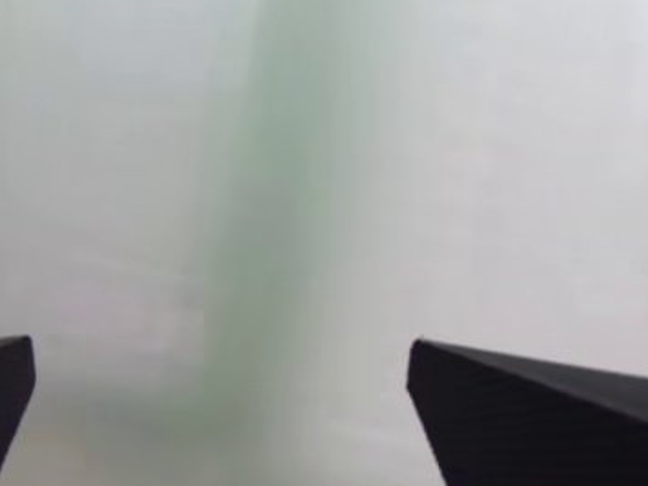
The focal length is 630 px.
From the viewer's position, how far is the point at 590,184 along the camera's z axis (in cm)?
51.1

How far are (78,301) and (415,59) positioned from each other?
0.375 m

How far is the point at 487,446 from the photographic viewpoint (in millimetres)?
89

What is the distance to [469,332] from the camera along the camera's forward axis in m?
0.545

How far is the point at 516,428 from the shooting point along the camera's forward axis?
0.082 metres

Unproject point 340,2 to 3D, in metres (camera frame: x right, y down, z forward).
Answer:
(0.018, -0.196, 0.494)

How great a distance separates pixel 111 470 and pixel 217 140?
0.358 metres

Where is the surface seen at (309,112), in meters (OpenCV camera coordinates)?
(-0.011, -0.107, 0.514)

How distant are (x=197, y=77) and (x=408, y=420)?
0.358 meters

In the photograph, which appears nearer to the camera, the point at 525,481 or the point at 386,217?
the point at 525,481

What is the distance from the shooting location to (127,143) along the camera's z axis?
1.732 ft

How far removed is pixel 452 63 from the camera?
19.65 inches

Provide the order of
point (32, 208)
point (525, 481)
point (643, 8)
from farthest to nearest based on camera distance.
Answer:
point (32, 208), point (643, 8), point (525, 481)

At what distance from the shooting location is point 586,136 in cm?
50.3

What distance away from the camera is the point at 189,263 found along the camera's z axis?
547 mm

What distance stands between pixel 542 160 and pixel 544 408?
1.541 ft

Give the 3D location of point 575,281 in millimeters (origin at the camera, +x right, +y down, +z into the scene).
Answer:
(223, 36, 528)

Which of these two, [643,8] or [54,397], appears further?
[54,397]

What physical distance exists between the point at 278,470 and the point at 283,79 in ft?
1.190

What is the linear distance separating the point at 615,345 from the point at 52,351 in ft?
1.759

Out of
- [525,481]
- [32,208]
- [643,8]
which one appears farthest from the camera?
[32,208]

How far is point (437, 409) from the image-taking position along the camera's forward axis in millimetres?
104
